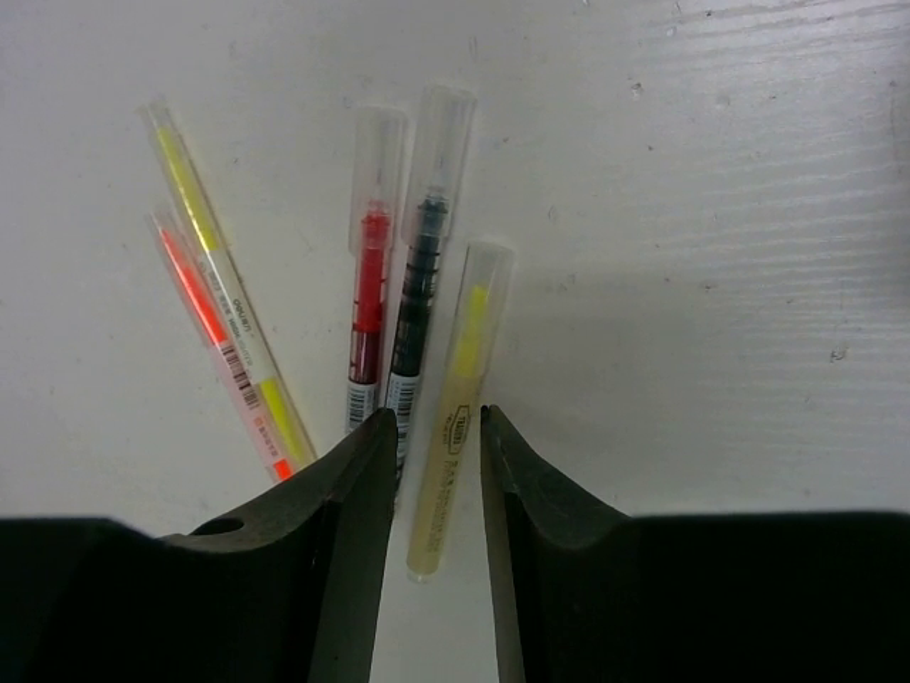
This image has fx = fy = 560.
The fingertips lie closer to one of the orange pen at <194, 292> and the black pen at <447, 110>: the black pen.
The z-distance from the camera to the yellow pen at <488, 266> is 159 millimeters.
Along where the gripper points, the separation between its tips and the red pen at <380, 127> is 71 millimeters.
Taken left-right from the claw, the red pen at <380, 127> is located 17 millimeters to the left.
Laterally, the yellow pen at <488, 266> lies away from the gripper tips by 14 millimeters to the right.
